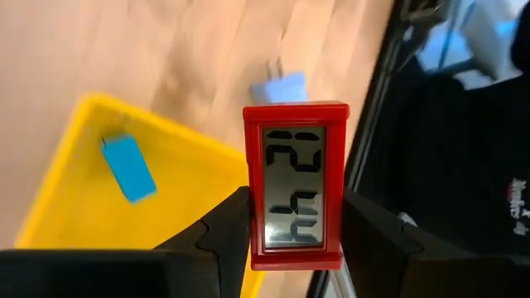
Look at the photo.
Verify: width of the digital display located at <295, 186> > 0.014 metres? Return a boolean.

true

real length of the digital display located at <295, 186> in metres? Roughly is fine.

0.06 metres

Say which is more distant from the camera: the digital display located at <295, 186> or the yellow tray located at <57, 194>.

the yellow tray

